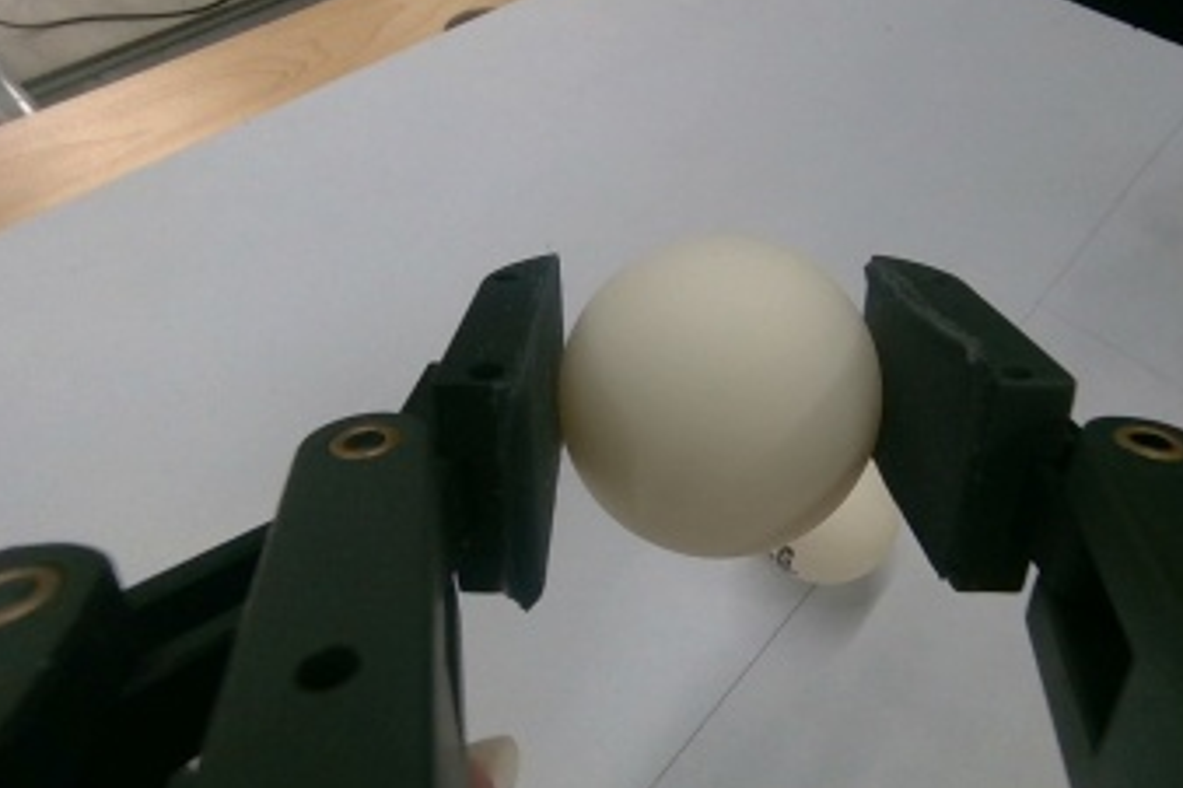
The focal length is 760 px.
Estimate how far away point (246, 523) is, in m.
0.216
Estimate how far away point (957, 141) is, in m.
0.356
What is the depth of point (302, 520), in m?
0.066
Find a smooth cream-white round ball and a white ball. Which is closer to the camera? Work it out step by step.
Smooth cream-white round ball: at (719, 358), depth ≈ 9.6 cm
White ball: at (841, 551), depth ≈ 19.4 cm
Depths: 9.6 < 19.4
Answer: smooth cream-white round ball
